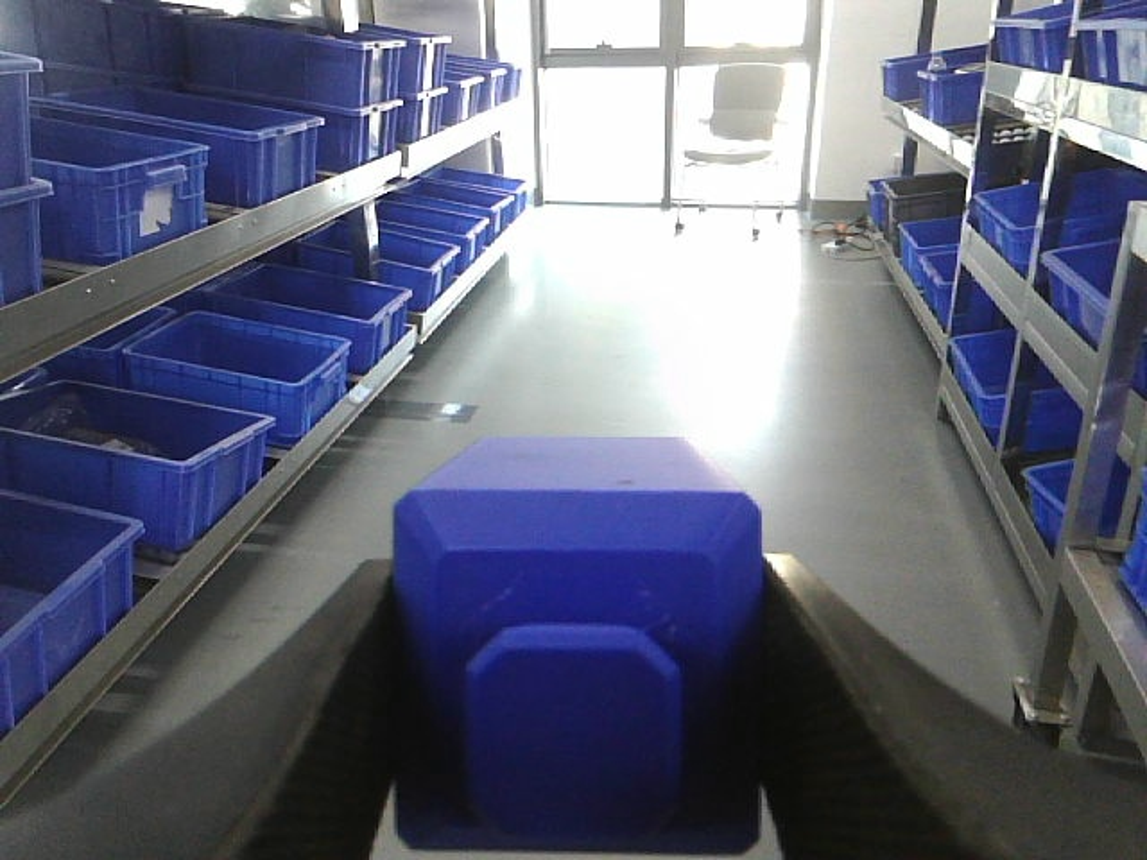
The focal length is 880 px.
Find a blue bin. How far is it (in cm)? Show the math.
Location: (371, 326)
Opposite edges: (205, 296), (400, 335)
Size in the image = sqrt((400 - 205)^2 + (335 - 296)^2) = 199 px
Real size ≈ 55.1 cm
Depth = focal length * real size / size in the image = 880 * 55.1 / 199 = 243.7 cm
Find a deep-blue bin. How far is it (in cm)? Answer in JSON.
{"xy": [49, 601], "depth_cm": 124.4}
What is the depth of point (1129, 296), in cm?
116.0
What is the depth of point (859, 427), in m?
2.61
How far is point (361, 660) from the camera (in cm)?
9.3
